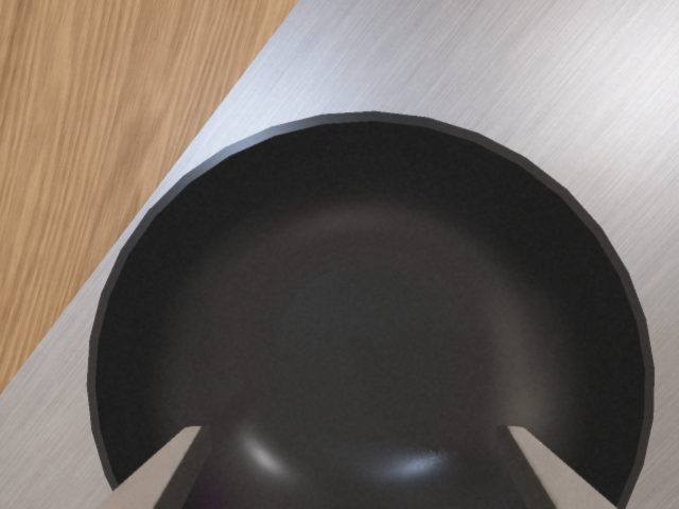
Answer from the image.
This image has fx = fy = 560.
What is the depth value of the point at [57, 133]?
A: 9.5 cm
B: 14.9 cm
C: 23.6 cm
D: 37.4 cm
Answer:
C
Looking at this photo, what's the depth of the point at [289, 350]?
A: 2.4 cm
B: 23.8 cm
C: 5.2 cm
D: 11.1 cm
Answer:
B
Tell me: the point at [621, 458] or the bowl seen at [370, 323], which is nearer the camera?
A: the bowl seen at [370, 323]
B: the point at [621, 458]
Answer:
B
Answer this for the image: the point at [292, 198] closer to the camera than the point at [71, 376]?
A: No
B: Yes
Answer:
B
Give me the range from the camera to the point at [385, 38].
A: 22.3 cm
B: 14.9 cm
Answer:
A
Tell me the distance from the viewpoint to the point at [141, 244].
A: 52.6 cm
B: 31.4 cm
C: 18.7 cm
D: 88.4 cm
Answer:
C
